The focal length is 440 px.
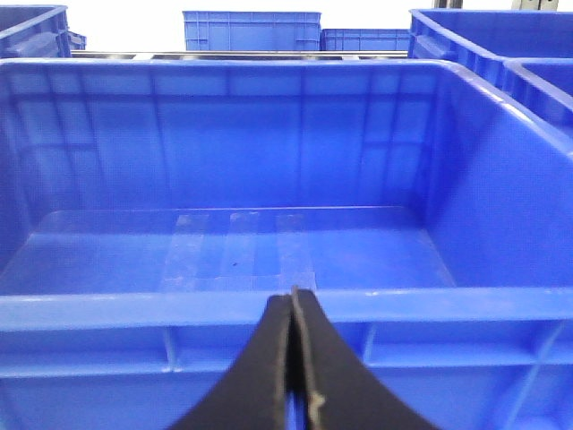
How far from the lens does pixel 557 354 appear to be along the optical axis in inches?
7.12

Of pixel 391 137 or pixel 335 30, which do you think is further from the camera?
pixel 335 30

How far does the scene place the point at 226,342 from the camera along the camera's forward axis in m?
0.168

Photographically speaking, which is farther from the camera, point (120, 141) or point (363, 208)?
point (363, 208)

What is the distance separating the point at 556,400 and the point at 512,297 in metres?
0.090

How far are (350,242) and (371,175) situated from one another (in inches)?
3.03

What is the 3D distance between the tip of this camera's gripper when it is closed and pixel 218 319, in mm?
37

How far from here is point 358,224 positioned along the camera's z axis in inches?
17.54

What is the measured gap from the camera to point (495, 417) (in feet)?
0.677

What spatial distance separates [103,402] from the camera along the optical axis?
18.4 centimetres

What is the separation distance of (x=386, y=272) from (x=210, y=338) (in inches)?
9.80

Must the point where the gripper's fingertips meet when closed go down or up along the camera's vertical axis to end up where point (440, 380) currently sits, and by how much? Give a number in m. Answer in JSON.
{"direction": "down", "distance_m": 0.043}

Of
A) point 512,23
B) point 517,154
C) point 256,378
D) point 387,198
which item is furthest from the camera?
point 512,23

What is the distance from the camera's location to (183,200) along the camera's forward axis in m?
0.456

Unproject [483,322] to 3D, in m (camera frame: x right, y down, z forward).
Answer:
(0.074, 0.045, 0.169)

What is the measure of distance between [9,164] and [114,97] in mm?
110

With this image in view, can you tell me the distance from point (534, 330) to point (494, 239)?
0.151m

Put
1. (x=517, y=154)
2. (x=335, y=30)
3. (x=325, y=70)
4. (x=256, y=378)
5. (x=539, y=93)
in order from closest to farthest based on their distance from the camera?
(x=256, y=378)
(x=517, y=154)
(x=539, y=93)
(x=325, y=70)
(x=335, y=30)

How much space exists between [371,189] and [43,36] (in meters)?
0.458

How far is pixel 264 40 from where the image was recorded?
1.126 metres

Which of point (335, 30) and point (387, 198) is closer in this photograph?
point (387, 198)

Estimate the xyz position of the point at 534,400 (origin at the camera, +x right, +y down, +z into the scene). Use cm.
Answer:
(11.5, 9.1, 20.7)

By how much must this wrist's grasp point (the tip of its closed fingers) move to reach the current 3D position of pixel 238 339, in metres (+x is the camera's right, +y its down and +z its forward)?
(-0.020, 0.019, 0.049)

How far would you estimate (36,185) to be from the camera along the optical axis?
0.429 meters

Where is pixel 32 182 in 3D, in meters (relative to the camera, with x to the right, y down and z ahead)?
(-0.247, -0.023, 0.425)

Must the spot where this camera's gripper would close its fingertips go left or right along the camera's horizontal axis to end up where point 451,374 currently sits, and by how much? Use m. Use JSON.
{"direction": "right", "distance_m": 0.068}

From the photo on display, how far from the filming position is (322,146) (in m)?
0.432
